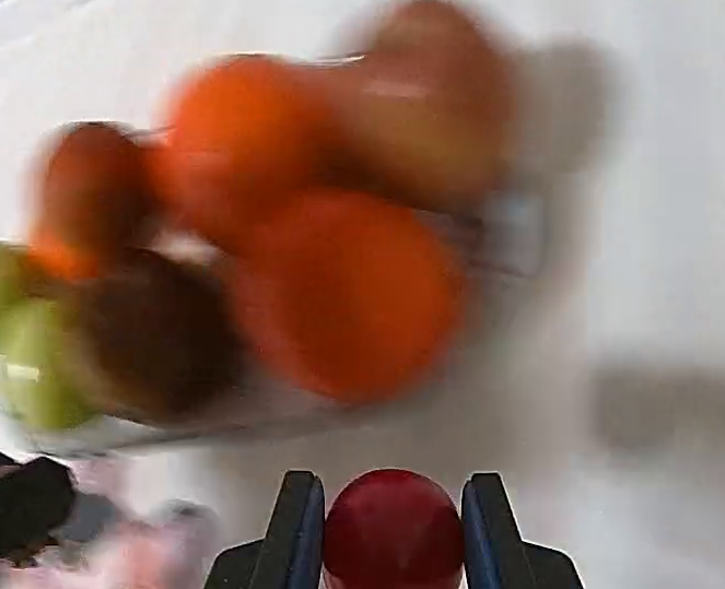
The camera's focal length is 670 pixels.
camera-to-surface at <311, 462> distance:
23.8cm
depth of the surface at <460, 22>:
16.7cm
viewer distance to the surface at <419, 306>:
17.6cm
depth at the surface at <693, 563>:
16.9cm
